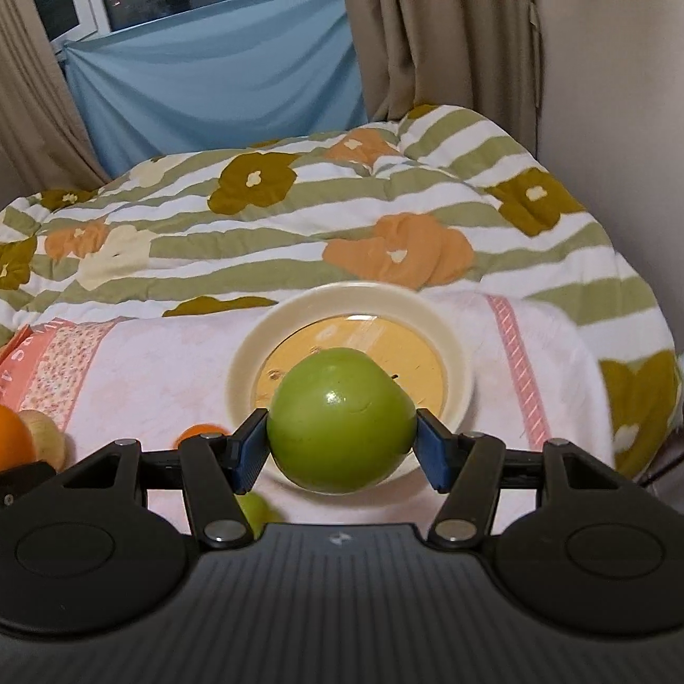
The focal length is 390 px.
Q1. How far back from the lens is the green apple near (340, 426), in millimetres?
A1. 114 mm or so.

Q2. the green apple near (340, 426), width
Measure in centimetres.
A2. roughly 4.8 cm

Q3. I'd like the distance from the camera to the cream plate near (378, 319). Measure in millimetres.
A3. It's 368 mm away.

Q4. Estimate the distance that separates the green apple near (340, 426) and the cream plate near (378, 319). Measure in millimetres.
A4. It comes to 259 mm.

